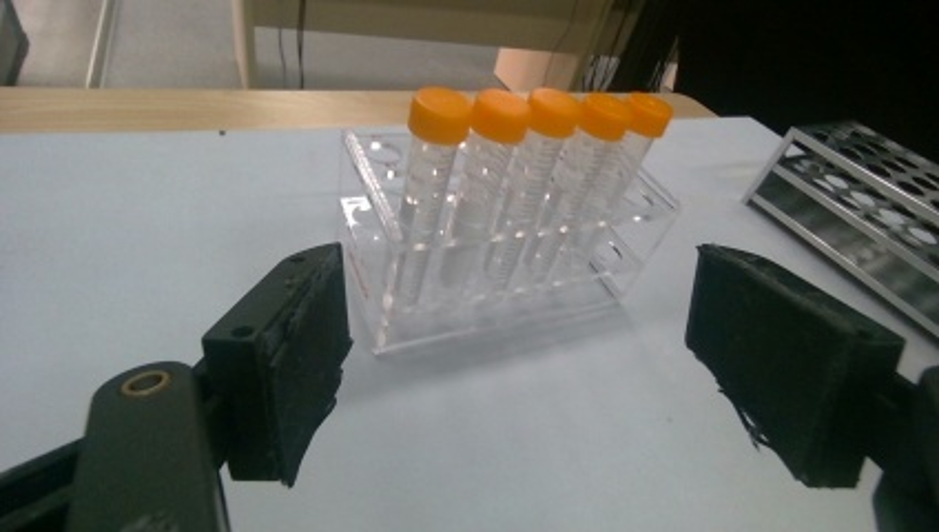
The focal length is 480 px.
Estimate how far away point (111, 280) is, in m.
0.220
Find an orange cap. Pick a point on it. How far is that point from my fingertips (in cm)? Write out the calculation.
Where the fingertips would meet: pixel (512, 293), depth ≈ 11.2 cm
Orange cap: pixel (439, 120), depth ≈ 15.7 cm
Ahead = object depth - fingertip depth = 15.7 - 11.2 = 4.5 cm
Right of the fingertips ≈ -2.0 cm
Down from the fingertips ≈ -5.4 cm
Total distance = sqrt(ahead^2 + right^2 + down^2) = sqrt(4.5^2 + (-2.0)^2 + (-5.4)^2) = 7.3 cm
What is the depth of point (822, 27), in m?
1.037
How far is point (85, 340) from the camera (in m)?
0.197
